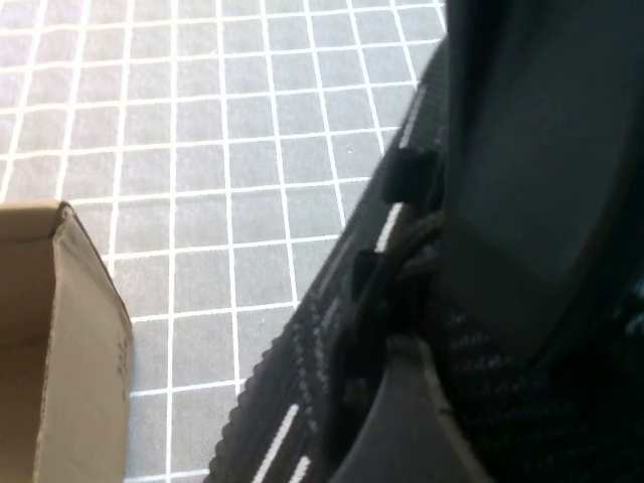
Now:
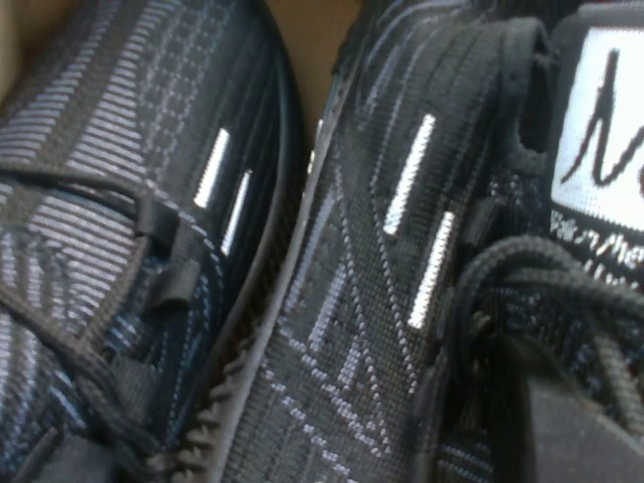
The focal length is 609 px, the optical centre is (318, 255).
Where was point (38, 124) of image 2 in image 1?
out of view
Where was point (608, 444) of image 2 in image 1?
on the gripper
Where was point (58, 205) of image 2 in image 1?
out of view
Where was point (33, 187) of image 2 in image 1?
out of view
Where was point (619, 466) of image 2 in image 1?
on the gripper
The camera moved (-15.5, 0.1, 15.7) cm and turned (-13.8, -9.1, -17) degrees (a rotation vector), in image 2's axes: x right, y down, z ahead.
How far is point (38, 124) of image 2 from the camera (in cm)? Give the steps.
In image 1: out of view, so can't triangulate
Estimated depth: about 15.3 cm
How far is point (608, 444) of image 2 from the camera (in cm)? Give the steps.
In image 1: it moves with the camera, so can't triangulate
Estimated depth: about 7.3 cm
